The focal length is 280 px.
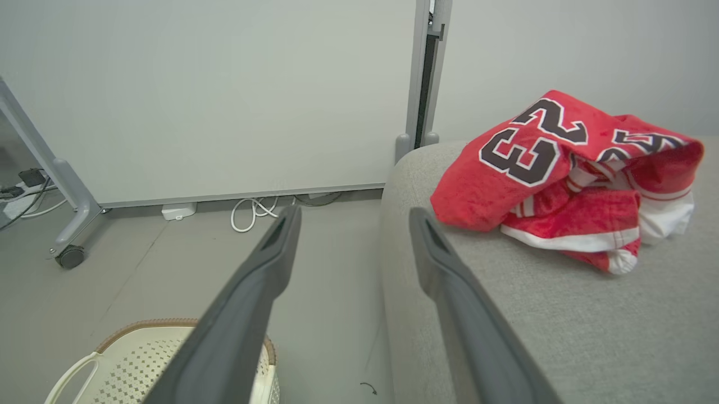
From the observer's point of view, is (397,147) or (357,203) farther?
(357,203)

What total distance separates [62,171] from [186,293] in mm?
514

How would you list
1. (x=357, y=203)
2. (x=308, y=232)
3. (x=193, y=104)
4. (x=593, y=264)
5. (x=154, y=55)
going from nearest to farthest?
(x=593, y=264) < (x=154, y=55) < (x=193, y=104) < (x=308, y=232) < (x=357, y=203)

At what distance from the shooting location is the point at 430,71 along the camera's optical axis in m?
0.652

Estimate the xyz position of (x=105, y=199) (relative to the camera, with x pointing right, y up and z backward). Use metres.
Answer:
(-0.757, 0.004, -0.804)

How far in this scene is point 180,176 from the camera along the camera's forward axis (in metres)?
0.775

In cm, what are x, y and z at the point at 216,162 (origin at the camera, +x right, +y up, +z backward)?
(-38.7, 10.6, -75.6)

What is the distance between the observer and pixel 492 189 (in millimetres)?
256

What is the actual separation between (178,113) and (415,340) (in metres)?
0.725

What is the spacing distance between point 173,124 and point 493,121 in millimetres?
838

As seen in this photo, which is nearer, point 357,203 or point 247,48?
point 247,48

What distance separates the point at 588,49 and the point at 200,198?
111.2 cm

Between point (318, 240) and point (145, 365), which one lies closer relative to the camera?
point (145, 365)

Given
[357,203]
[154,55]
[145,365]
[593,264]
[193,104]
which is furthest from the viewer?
[357,203]

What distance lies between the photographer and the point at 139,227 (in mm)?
839

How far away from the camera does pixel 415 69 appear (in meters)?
0.644

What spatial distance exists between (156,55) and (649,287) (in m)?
0.873

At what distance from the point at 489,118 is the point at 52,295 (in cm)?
122.6

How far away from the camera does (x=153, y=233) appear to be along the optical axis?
81.7 centimetres

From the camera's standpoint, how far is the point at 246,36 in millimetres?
575

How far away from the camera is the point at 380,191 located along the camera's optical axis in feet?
3.094

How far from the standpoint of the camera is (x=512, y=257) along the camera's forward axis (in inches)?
10.40

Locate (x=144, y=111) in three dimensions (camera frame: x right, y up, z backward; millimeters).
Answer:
(-519, 219, -654)
